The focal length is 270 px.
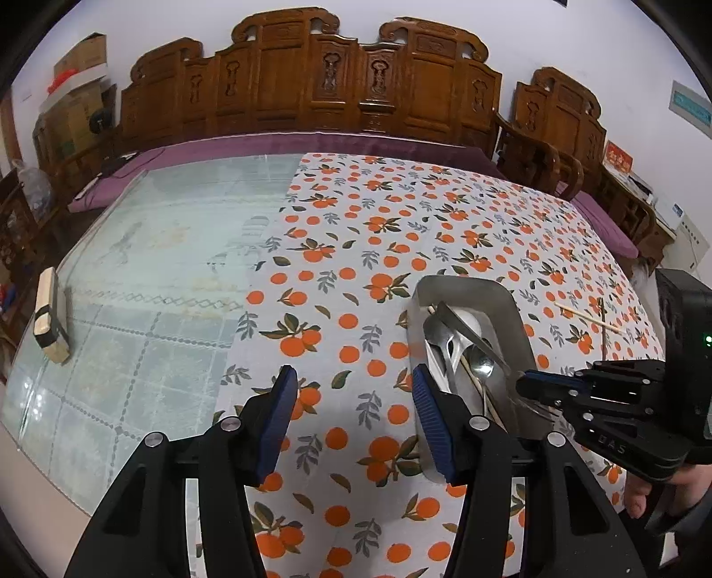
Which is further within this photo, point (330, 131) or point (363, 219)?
point (330, 131)

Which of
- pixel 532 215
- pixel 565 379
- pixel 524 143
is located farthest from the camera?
pixel 524 143

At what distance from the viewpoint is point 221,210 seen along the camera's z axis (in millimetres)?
443

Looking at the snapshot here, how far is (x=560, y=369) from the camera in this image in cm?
28.2

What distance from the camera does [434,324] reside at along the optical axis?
298 mm

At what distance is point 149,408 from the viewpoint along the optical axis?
22.1 cm

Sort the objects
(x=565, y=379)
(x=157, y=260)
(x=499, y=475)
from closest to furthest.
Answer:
(x=499, y=475) < (x=565, y=379) < (x=157, y=260)

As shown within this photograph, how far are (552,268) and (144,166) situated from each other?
1.53m

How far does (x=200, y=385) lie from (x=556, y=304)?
0.50 m

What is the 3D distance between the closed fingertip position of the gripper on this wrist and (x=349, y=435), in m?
0.13

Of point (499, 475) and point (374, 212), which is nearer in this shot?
point (499, 475)

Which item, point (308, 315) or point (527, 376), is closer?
point (527, 376)

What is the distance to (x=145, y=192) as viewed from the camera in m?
0.50

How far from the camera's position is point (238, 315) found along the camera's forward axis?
0.31 m

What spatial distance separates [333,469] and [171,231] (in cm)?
46.2

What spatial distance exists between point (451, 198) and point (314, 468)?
53.1 cm

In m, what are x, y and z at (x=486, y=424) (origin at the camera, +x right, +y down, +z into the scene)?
(0.043, 0.040, 0.076)

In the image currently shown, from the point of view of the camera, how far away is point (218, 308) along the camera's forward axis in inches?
12.26

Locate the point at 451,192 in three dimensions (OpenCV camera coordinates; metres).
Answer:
(0.209, -0.240, 0.535)

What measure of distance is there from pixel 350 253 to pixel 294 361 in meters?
0.18

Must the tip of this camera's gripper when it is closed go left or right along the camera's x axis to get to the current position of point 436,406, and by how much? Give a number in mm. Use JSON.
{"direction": "right", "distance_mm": 30}

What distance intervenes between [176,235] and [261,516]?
44.2 cm

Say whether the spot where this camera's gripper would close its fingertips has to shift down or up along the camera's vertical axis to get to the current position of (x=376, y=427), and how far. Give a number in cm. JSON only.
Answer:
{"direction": "down", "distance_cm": 8.2}

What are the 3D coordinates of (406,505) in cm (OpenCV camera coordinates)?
(4.4, 17.9, 19.0)

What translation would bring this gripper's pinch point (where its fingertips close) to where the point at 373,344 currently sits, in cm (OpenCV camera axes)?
(1.9, 1.1, 16.2)

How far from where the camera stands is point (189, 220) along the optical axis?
42.4cm

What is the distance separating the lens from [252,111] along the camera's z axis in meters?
1.01
